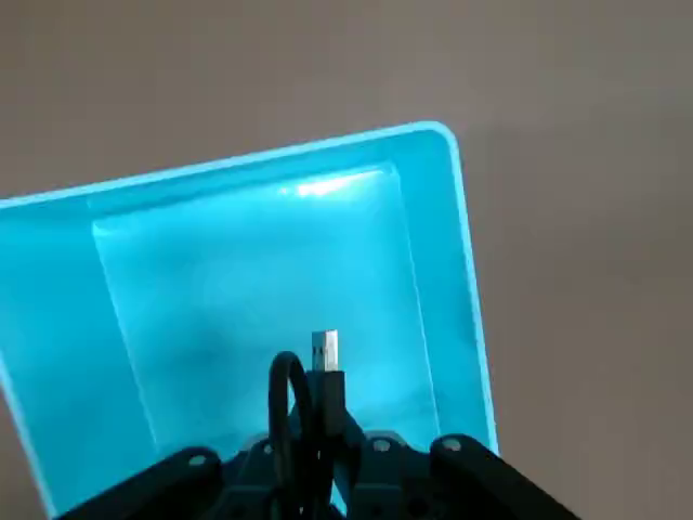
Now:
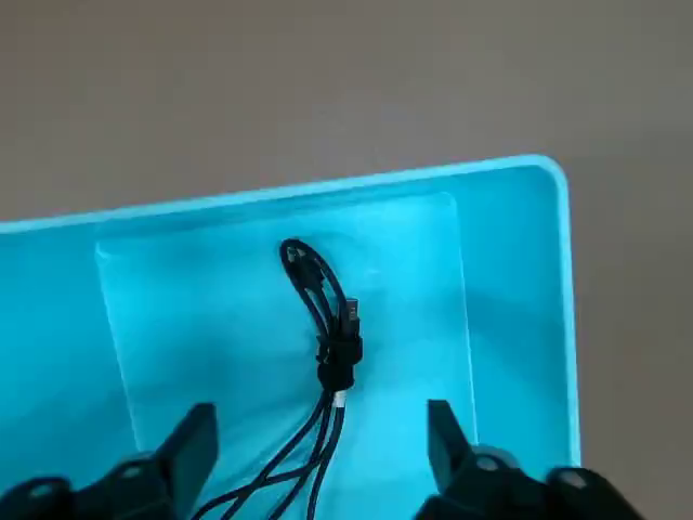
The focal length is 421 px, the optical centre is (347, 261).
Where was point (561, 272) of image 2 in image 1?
[460, 214]
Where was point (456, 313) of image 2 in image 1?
[405, 267]
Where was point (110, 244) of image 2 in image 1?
[105, 217]
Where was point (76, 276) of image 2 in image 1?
[76, 250]
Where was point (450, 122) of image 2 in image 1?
[389, 101]
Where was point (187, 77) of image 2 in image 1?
[160, 75]
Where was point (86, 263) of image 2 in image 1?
[84, 239]
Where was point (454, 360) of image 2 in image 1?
[406, 307]
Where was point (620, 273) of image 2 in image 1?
[547, 225]
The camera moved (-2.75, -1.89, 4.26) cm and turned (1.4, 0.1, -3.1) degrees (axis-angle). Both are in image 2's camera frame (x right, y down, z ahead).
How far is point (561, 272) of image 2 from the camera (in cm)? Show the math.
In image 1: (460, 214)
Lens distortion: small
Corrected for the turn = (460, 214) rotated by (-1.4, -0.1, 3.1) degrees = (461, 231)
Disparity in x = 461 - 561 = -100 px
Pixels from centre = 461 - 347 = 114 px
Depth = (focal length × move right - pixels from centre × move ahead) / disparity = (421 × (-2.75) - 114 × 4.26) / (-100) = (-1157.75 - 485.64) / (-100) = -1643.39 / (-100) = 16.4 cm
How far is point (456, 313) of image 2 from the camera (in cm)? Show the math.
In image 1: (405, 267)
Lens distortion: small
Corrected for the turn = (405, 267) rotated by (-1.4, -0.1, 3.1) degrees = (404, 280)
Disparity in x = 404 - 456 = -52 px
Pixels from centre = 404 - 347 = 57 px
Depth = (focal length × move right - pixels from centre × move ahead) / disparity = (421 × (-2.75) - 57 × 4.26) / (-52) = (-1157.75 - 242.82) / (-52) = -1400.57 / (-52) = 26.9 cm
